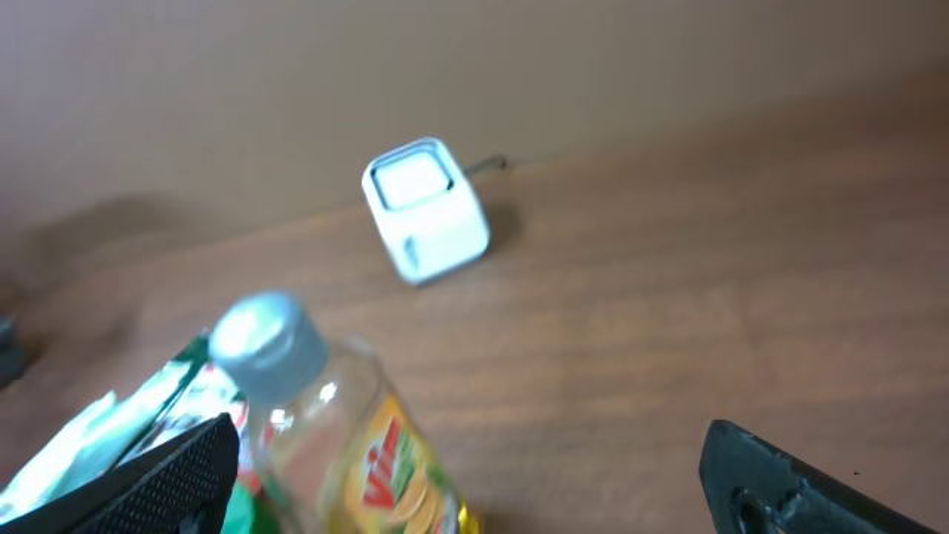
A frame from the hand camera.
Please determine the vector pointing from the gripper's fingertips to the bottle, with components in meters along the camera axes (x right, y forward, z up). -0.043, 0.066, -0.020
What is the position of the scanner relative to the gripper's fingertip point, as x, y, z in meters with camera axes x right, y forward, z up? -0.039, 0.338, 0.084
